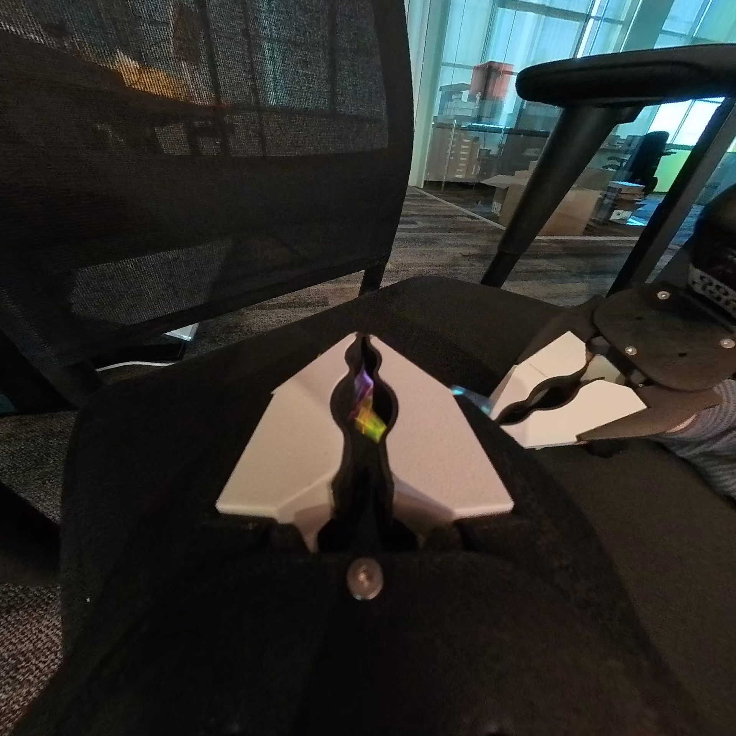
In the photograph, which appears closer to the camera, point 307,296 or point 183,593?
point 183,593

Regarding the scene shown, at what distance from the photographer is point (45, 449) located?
716 millimetres

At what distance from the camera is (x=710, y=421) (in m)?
0.21

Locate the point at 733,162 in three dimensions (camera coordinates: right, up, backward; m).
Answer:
(3.409, 1.920, -2.883)

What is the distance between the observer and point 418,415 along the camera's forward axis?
8.8 centimetres

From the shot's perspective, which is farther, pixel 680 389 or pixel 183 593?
pixel 680 389

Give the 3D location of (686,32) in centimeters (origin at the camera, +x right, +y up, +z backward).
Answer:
(428.9, 452.7, -416.0)

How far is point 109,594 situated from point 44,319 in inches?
11.88

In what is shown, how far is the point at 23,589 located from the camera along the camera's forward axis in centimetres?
52.0

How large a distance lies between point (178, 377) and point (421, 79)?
5.48 m

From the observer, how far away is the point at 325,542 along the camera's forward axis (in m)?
0.17

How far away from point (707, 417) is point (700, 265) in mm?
117

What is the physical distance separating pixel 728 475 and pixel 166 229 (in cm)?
47.8

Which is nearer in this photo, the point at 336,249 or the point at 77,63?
the point at 77,63

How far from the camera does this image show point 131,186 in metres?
0.24

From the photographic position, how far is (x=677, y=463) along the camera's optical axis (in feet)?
0.78

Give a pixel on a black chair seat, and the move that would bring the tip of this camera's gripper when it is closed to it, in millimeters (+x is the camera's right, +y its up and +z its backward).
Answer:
(437,309), offset (92, 62, -258)

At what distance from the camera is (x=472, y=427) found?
84 millimetres
